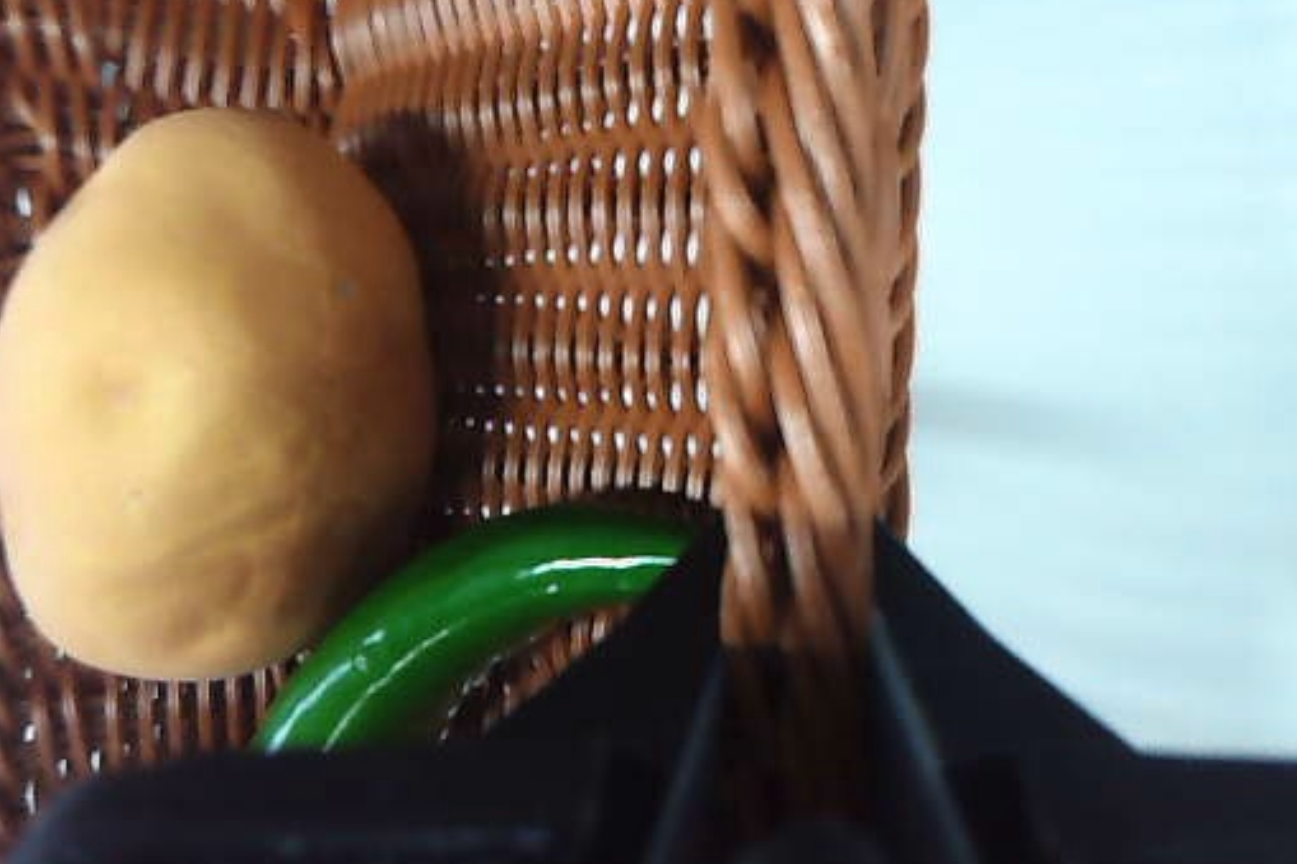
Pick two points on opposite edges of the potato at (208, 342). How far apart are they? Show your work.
Real span ≈ 8.8 cm
Edges: (208, 110), (208, 676)
Span in pixels = 676 - 110 = 566 px
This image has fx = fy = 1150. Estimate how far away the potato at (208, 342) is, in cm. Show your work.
Distance from the camera = focal length × real span / span in pixels = 1150 × 8.8 / 566 = 17.9 cm
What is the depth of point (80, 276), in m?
0.166
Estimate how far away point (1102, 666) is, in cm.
27.1
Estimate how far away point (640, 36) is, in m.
0.186
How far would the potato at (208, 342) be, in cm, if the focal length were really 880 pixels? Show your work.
Distance from the camera = focal length × real span / span in pixels = 880 × 8.8 / 566 = 13.7 cm
